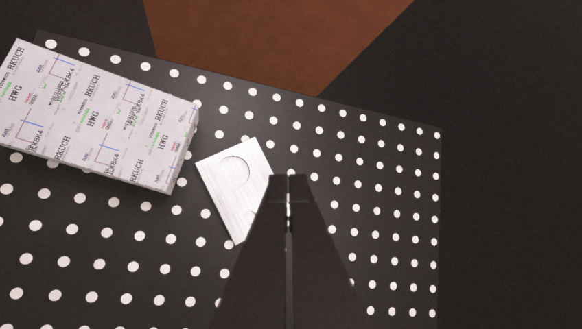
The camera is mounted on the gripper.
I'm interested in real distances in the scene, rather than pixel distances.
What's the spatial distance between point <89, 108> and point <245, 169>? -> 7.6 in.
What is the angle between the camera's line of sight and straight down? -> 19°.
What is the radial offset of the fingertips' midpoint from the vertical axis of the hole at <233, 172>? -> 1.8 in.
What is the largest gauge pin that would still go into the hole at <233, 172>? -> 1.8 in.
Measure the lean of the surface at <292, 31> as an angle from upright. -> 0°.
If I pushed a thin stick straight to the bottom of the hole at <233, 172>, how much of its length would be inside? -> 0.2 in.
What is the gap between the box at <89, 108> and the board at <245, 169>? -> 0.6 in.
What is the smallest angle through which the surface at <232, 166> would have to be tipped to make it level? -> 0°.
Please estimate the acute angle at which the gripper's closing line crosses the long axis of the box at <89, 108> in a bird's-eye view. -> 17°.
